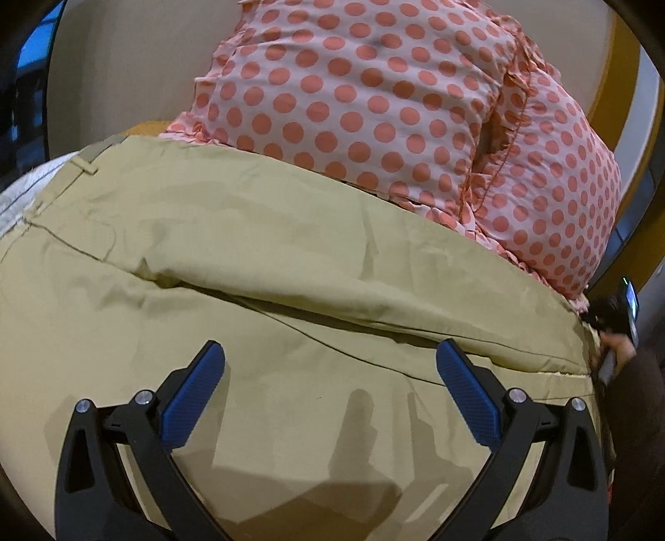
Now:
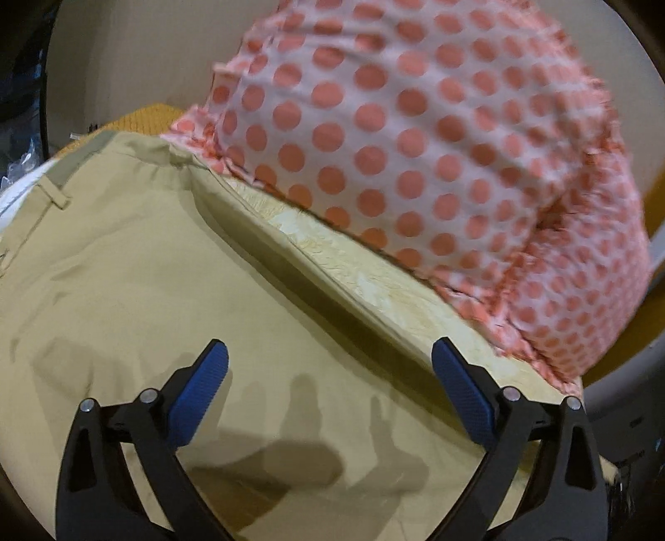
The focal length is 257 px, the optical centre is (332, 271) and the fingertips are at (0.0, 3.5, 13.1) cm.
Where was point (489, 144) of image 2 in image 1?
[405, 81]
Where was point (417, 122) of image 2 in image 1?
[346, 79]
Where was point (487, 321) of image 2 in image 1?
[458, 227]
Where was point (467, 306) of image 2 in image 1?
[433, 215]
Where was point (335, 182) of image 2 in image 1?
[296, 133]
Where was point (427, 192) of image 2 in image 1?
[365, 125]
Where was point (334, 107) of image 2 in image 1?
[285, 83]
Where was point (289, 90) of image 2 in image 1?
[252, 79]
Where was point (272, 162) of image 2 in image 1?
[248, 131]
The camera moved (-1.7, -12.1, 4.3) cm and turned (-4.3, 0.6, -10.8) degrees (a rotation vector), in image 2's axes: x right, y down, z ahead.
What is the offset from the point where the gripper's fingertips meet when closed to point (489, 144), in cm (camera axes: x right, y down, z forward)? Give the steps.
Match in image 1: (405, 81)
Lens distortion: too large to triangulate
Depth by eye ≈ 20.5 cm
Right of the camera ≈ 16.3 cm
Down from the camera ≈ -13.3 cm
From the fingertips = (right, down, depth) - fingertips = (16.3, -13.3, 20.5) - (0.0, 3.5, 13.1) = (16.3, -16.8, 7.4) cm
Between the fingers? no
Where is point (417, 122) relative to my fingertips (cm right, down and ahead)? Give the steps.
Match in image 1: (346, 79)
Lens distortion: too large to triangulate
Depth by eye ≈ 20.3 cm
Right of the camera ≈ 8.1 cm
Down from the camera ≈ -14.1 cm
From the fingertips = (right, down, depth) - fingertips = (8.1, -14.1, 20.3) - (0.0, 3.5, 13.1) = (8.1, -17.6, 7.2) cm
Between the fingers? no
